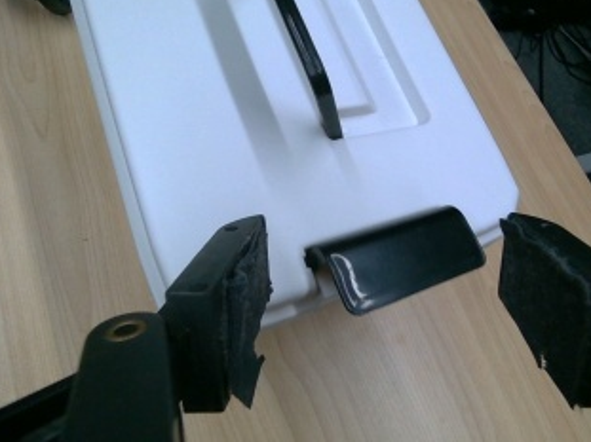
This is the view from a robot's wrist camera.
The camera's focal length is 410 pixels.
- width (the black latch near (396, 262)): 0.030 m
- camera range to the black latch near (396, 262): 0.158 m
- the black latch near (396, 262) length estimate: 0.067 m
